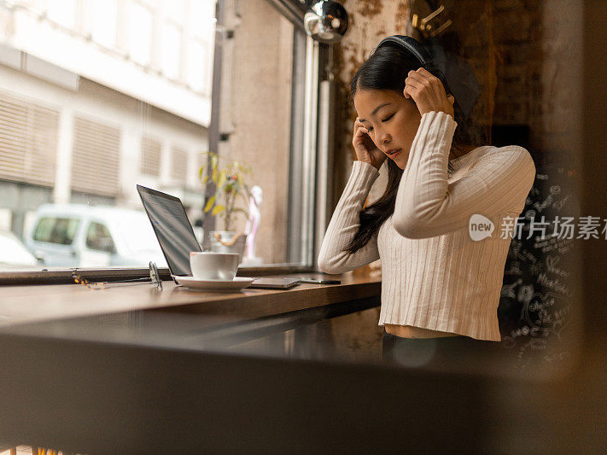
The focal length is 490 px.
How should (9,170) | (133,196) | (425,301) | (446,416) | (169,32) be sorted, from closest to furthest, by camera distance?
1. (446,416)
2. (425,301)
3. (9,170)
4. (133,196)
5. (169,32)

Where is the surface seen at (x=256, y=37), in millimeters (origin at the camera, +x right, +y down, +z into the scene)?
(-106, -430, 1118)

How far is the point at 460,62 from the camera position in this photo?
1.78 ft

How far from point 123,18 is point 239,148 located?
1.32 ft

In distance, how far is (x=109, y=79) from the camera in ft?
3.78

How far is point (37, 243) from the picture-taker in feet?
3.03

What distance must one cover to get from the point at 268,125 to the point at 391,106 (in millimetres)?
532

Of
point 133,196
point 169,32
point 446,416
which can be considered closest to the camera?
point 446,416

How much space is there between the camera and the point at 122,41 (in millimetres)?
1153

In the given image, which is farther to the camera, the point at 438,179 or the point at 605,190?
the point at 438,179

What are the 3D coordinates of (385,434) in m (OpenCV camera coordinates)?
(0.07, 0.17, 0.40)

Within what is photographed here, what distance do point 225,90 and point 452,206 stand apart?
36.9 inches

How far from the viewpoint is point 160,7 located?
132 cm

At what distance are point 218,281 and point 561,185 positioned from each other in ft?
1.42

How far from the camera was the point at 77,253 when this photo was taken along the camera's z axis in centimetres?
98

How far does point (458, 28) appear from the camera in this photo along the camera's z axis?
21.3 inches

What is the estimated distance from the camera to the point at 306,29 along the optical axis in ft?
2.90

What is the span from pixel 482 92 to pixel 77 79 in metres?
0.89

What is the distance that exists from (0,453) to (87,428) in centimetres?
12

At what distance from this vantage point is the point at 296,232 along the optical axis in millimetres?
941

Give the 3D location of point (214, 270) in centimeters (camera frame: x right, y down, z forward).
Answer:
(-13, 6, 72)

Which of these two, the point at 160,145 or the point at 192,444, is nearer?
the point at 192,444

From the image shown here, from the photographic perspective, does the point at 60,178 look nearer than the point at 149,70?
Yes
